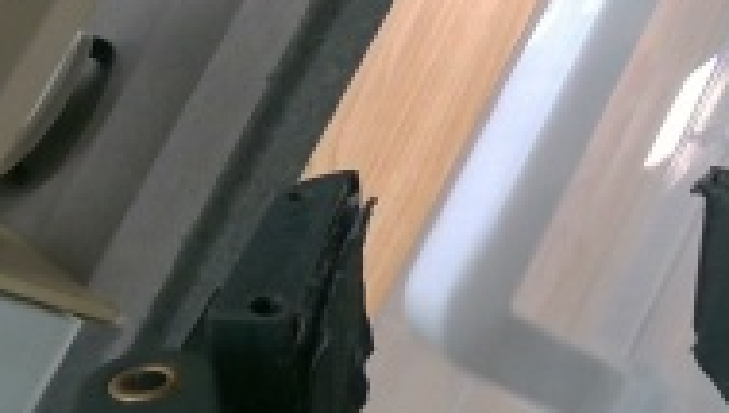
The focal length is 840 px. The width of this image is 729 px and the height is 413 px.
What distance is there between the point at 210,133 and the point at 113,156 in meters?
0.28

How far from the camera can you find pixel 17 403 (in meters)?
1.49

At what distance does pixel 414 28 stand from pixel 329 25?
1.04 m

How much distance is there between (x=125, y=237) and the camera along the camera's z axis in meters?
1.66

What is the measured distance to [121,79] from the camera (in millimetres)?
1880

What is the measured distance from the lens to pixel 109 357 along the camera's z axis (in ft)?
5.09

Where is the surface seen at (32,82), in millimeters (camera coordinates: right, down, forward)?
(-518, -196, 1370)

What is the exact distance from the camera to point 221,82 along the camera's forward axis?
1659 mm

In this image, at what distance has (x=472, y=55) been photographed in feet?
1.58

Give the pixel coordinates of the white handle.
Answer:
(592, 32)

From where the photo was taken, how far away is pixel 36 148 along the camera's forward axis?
1.98m

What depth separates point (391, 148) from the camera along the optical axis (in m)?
0.50

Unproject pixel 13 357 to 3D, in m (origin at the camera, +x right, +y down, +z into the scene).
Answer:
(-0.579, 0.250, 1.460)
